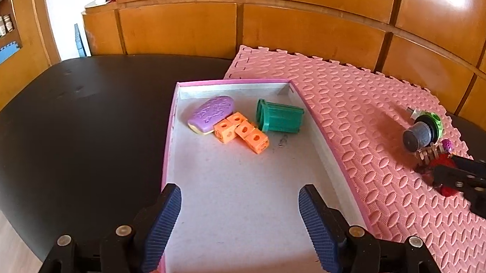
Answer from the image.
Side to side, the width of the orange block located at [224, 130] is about 3 cm.
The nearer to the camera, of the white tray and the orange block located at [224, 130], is the white tray.
